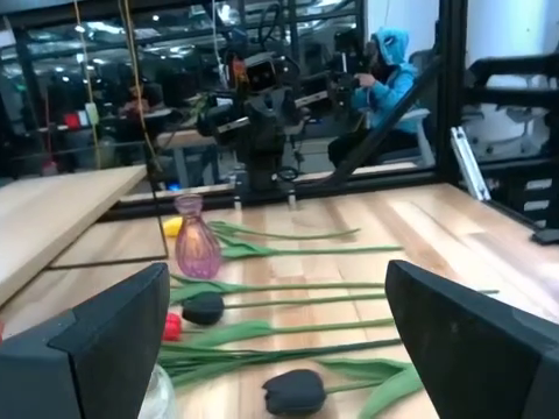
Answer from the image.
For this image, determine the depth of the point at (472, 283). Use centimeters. About 44.0cm.
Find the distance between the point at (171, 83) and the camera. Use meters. About 4.249m.
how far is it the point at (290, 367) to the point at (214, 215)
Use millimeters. About 434mm.
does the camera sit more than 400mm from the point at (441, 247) Yes.
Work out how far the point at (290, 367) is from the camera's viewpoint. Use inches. About 13.3in.
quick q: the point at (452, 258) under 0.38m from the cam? No.
